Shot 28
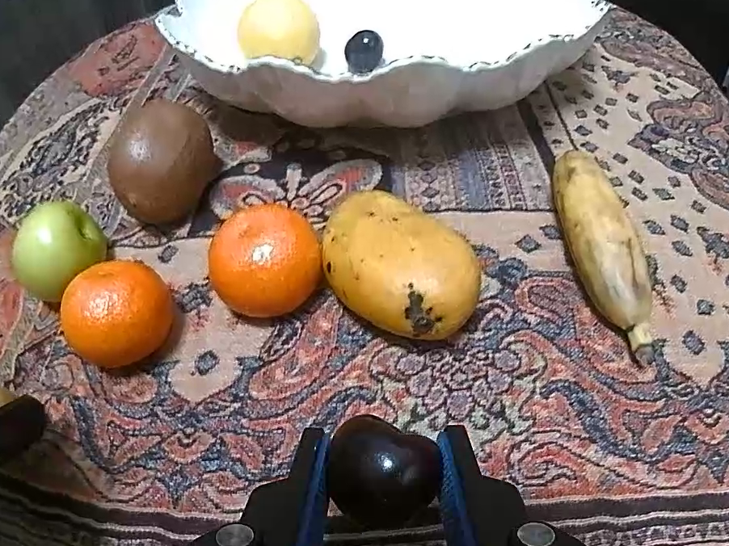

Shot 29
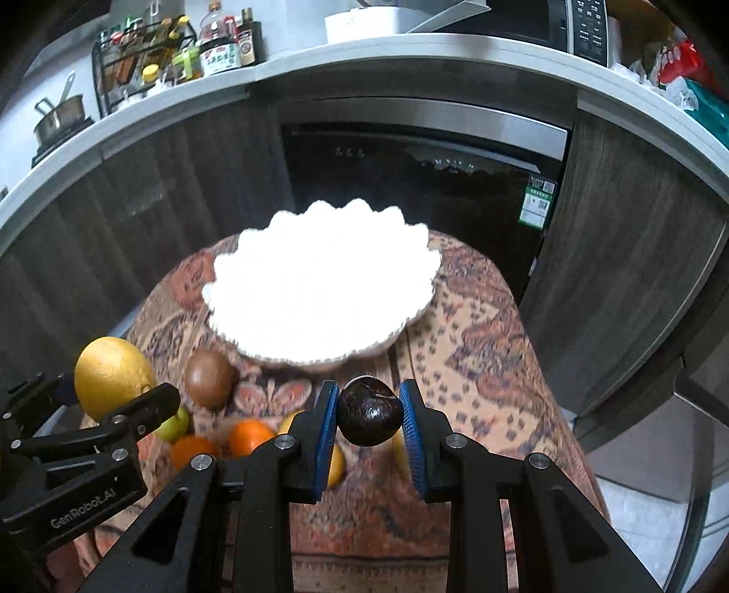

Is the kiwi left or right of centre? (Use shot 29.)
left
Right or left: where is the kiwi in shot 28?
left
